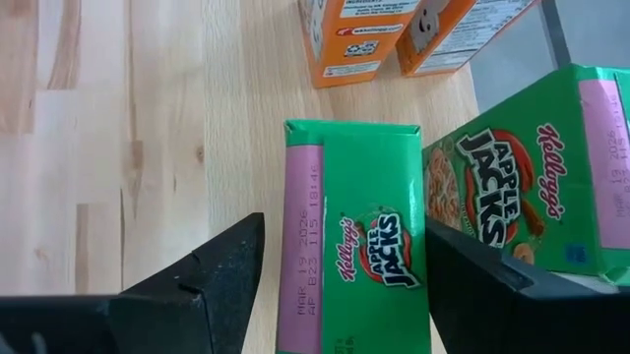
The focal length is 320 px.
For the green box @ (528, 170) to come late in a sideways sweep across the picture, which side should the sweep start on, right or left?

left

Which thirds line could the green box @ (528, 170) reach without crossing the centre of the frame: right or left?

right

